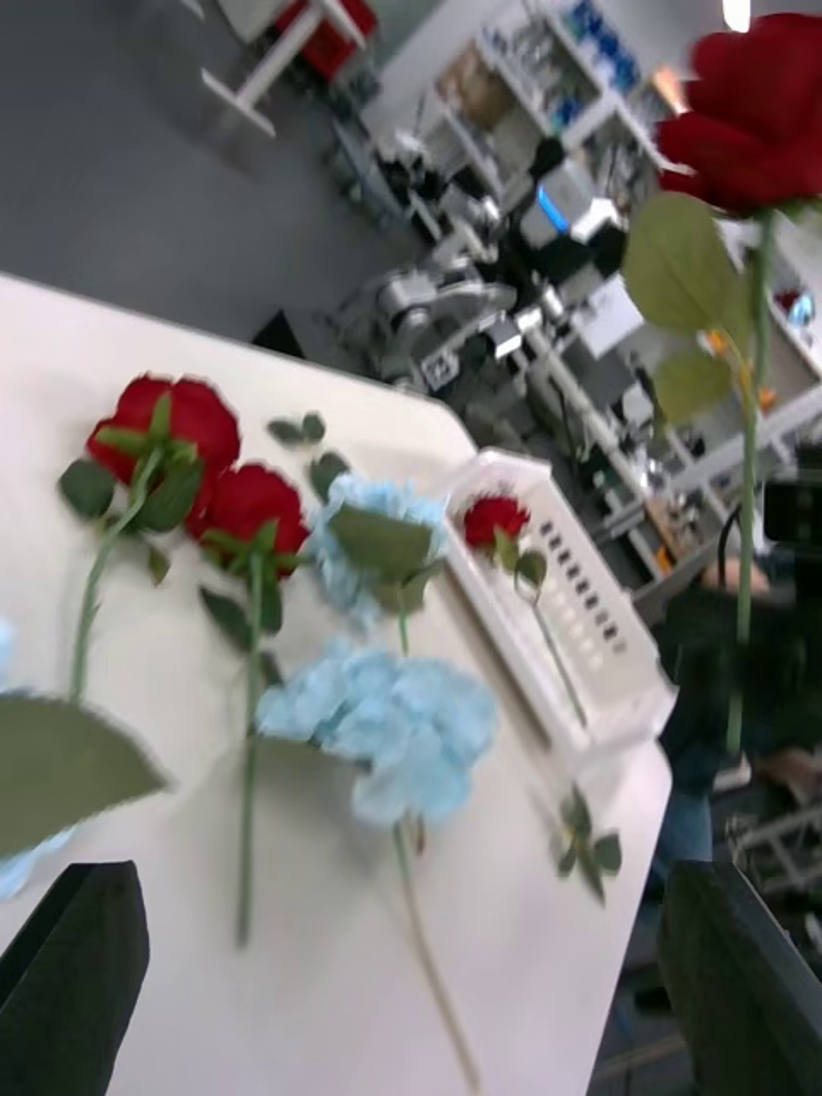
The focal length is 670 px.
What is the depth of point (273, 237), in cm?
329.4
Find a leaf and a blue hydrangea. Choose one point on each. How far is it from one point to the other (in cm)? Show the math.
Leaf: pixel (86, 488), depth ≈ 42.4 cm
Blue hydrangea: pixel (411, 737), depth ≈ 40.4 cm
Gap in the image plane ≈ 25.6 cm
Depth gap = 42.4 − 40.4 = 2.0 cm
Distance = √(gap in the image plane² + depth gap²) = √(25.6² + 2.0²) = 25.7 cm
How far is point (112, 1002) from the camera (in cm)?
9.5
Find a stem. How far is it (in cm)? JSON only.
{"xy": [141, 488], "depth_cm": 43.7}
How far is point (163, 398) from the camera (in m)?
0.447
